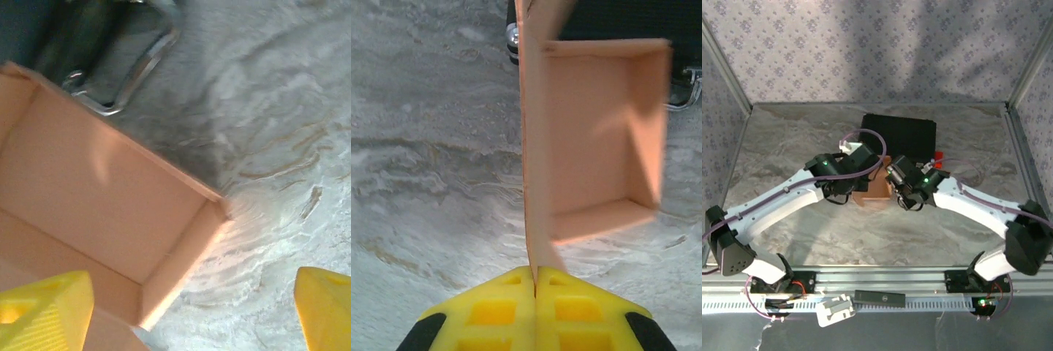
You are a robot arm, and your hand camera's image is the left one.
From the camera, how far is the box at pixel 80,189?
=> 21.2 cm
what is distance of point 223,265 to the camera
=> 22.5 cm
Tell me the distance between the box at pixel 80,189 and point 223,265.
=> 12.4 cm
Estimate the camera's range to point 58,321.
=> 7.4 cm
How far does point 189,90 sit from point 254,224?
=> 10.5 cm
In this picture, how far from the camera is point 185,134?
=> 21.1 cm
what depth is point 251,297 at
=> 21.9 cm
